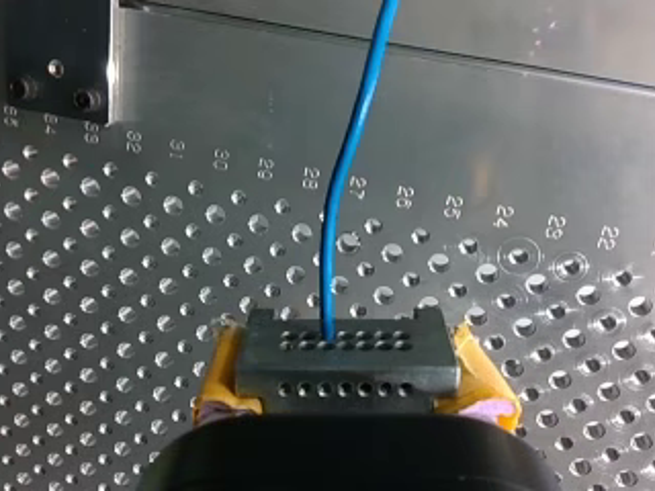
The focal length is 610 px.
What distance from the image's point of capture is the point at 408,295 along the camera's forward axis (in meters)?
0.265

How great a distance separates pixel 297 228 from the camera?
0.875 feet

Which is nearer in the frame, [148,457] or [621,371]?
[621,371]

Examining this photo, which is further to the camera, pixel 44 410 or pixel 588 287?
pixel 44 410

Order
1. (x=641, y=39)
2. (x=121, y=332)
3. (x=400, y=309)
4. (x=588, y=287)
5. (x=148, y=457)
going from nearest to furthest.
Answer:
(x=641, y=39)
(x=588, y=287)
(x=400, y=309)
(x=121, y=332)
(x=148, y=457)

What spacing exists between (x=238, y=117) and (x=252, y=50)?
0.027 m

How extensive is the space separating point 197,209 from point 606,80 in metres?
0.172

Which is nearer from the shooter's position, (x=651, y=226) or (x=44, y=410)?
(x=651, y=226)

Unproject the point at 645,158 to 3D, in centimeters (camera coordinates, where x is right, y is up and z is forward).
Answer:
(11.7, 3.2, 22.7)

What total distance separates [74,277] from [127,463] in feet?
0.351

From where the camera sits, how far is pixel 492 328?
261mm

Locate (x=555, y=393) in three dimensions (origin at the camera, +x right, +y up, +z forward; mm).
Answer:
(98, -64, 264)

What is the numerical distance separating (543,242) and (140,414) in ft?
0.707

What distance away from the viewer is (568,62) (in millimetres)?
223

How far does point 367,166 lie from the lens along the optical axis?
0.251 m

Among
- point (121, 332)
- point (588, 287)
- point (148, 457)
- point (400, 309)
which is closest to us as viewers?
point (588, 287)

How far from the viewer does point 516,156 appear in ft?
0.779

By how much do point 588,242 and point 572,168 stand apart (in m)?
0.030

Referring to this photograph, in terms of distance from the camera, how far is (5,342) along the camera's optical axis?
1.059 ft

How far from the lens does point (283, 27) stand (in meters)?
0.242

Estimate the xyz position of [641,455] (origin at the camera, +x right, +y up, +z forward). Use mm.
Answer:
(136, -91, 263)

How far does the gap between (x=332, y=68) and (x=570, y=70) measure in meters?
0.088

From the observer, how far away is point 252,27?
24.5 centimetres
